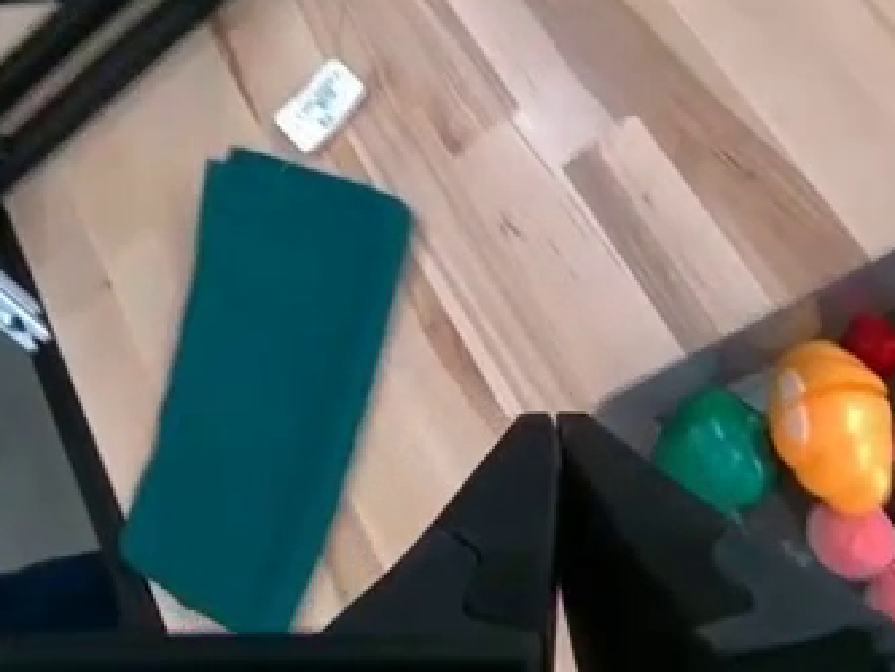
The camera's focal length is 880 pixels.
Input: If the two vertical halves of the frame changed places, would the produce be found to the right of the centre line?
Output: No
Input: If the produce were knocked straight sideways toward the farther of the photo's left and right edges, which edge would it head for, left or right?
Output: Left
